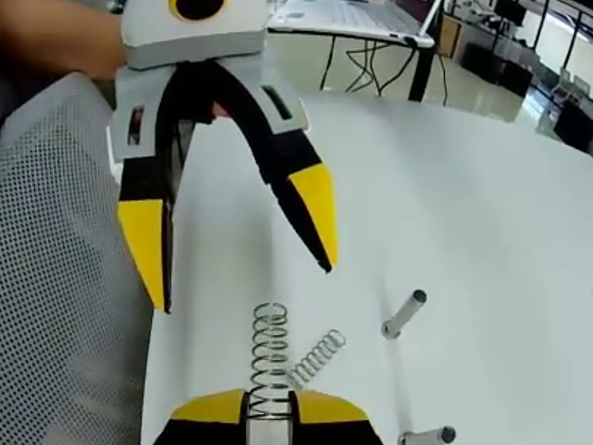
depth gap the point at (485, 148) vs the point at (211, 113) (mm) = 307
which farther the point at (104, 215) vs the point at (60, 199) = point at (104, 215)
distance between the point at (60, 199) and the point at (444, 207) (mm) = 406
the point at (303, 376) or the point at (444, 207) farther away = point at (444, 207)
